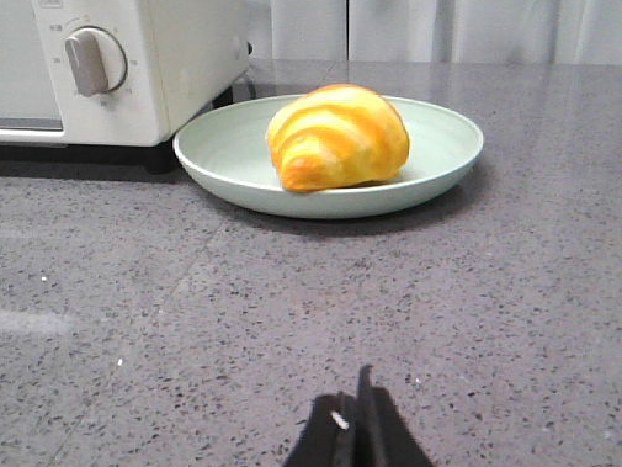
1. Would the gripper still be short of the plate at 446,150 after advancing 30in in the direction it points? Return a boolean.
False
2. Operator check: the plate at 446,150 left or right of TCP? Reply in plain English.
The plate at 446,150 is positioned to the gripper's right.
